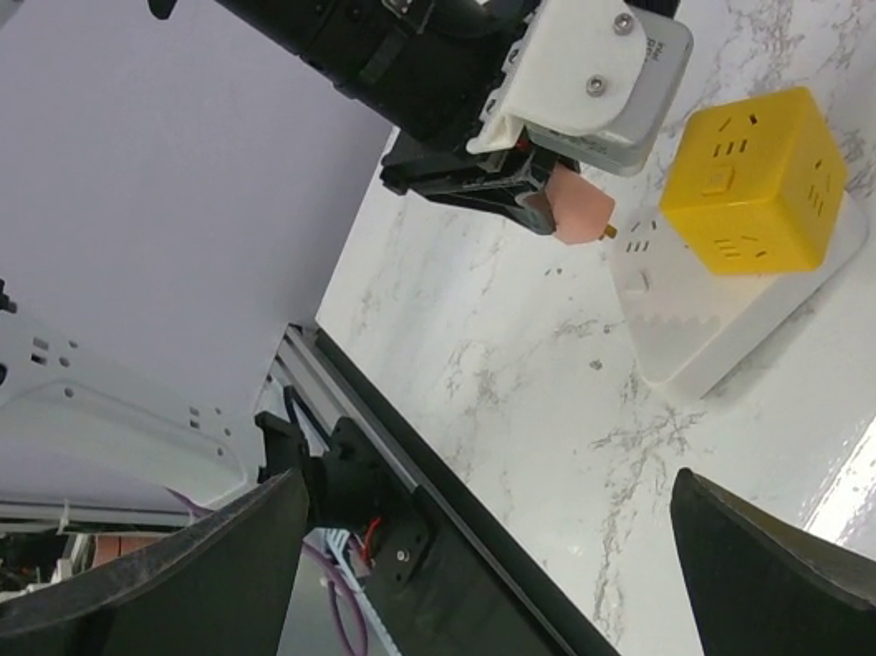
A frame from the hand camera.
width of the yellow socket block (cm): 8.6
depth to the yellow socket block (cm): 27.5
